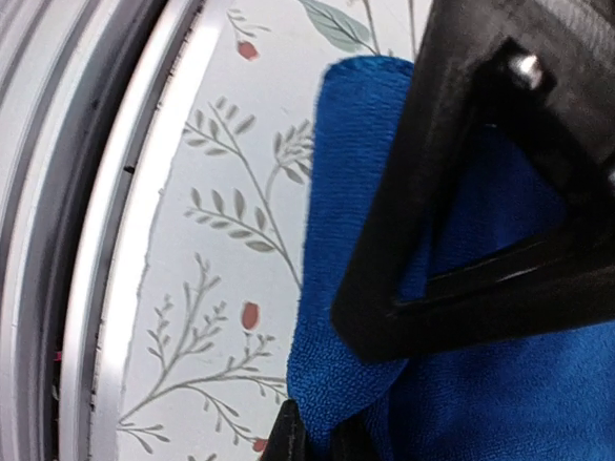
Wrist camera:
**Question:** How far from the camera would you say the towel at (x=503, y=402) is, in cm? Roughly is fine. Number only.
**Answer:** 10

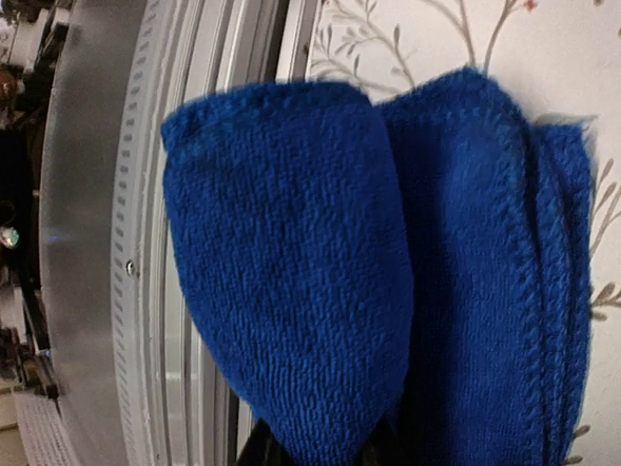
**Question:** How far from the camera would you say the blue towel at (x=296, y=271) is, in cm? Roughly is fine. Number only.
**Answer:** 7

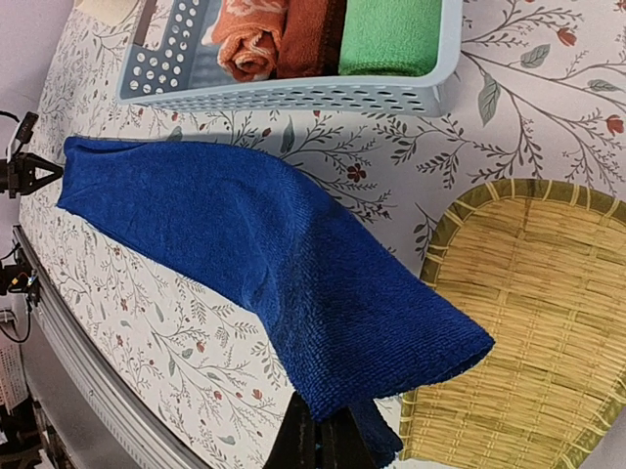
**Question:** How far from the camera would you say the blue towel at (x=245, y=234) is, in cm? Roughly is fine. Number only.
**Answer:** 28

